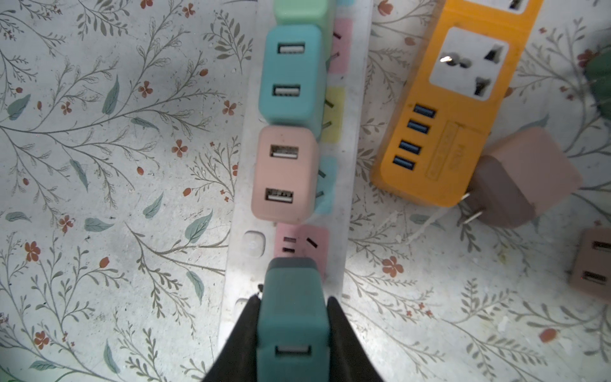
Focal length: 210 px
In camera coordinates, the surface at (393, 61) has a depth of 16.2 cm.
The range from the camera to the surface at (443, 205) is 12.5 cm.
Comparing the surface at (177, 18) and the surface at (410, 91), the smaller distance from the camera belongs to the surface at (410, 91).
Judging by eye, the surface at (532, 240) is 14.4 cm from the camera.
